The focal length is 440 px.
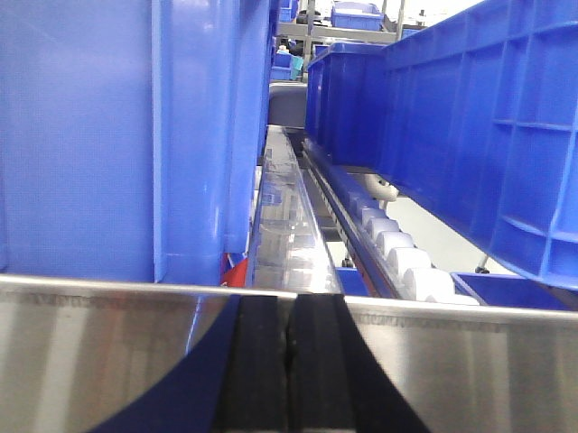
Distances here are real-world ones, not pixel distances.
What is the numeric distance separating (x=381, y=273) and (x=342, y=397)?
280mm

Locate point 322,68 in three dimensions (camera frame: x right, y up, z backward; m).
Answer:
(0.069, 0.199, -0.690)

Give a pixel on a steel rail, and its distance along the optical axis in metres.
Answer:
(109, 343), 0.181 metres

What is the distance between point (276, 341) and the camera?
8.9 cm

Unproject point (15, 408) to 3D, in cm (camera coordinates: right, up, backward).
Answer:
(-10.4, -8.4, -17.8)

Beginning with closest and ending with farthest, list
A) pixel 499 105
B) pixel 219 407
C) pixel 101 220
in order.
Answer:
pixel 219 407 → pixel 101 220 → pixel 499 105

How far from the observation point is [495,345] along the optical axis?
187 millimetres

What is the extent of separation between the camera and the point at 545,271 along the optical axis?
0.835 ft

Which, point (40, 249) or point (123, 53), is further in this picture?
point (40, 249)

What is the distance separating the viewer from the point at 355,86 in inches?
23.69

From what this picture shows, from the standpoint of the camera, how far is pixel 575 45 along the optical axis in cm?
21.9

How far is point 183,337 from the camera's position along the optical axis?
7.20 inches

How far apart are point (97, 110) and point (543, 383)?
0.220 meters

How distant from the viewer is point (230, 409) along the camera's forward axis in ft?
0.231

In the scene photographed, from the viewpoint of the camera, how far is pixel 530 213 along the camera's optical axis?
0.830 feet

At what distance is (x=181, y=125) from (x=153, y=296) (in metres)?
0.072

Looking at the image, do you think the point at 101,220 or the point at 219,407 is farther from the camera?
the point at 101,220

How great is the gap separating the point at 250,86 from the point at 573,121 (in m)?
0.160
